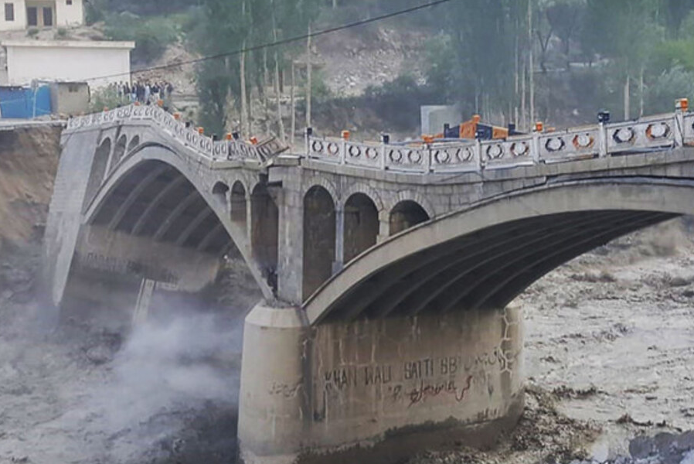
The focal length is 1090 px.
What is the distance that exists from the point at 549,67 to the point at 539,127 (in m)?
49.8

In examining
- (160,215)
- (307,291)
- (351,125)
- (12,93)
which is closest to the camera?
(307,291)

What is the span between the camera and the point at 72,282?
1630 inches

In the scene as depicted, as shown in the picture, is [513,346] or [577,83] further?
[577,83]

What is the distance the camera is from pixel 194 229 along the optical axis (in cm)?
4000

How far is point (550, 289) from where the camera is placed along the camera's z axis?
1819 inches

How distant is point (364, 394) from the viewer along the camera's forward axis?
2609 cm

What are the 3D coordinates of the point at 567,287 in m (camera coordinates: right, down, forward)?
(9.45, 2.37, 46.81)

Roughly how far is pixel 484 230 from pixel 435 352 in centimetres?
751

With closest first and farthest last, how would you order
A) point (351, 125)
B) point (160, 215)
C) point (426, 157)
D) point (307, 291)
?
point (426, 157) → point (307, 291) → point (160, 215) → point (351, 125)

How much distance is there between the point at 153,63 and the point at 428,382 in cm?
4997

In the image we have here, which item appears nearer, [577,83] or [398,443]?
[398,443]

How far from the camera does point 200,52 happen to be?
6083 cm

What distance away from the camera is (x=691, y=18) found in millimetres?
58215

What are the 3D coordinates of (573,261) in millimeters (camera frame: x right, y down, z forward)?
(10229, 1341, 49283)

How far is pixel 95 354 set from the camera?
124 ft

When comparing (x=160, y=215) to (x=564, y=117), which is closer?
(x=160, y=215)

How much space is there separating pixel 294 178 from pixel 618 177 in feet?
33.7

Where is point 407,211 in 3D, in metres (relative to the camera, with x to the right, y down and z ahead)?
(1.26, -0.43, 22.70)

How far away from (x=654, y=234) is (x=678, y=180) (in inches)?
1476

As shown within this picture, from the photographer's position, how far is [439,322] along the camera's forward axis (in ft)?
89.3

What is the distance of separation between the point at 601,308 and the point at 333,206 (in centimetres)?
2115

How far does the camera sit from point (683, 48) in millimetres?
55336
